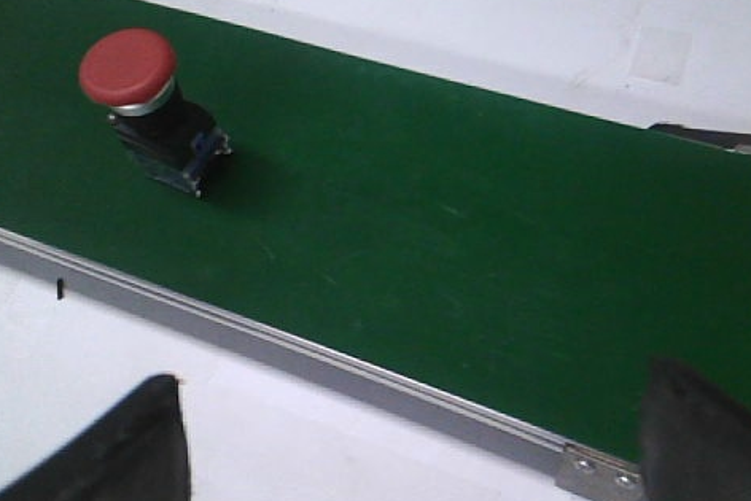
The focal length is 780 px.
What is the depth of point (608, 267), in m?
0.32
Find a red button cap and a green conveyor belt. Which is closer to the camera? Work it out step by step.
Red button cap: pixel (128, 67), depth ≈ 29.3 cm
Green conveyor belt: pixel (505, 250), depth ≈ 33.3 cm
Comparison: 29.3 < 33.3
Closer to the camera: red button cap
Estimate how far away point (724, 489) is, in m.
0.09
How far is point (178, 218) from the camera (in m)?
0.36
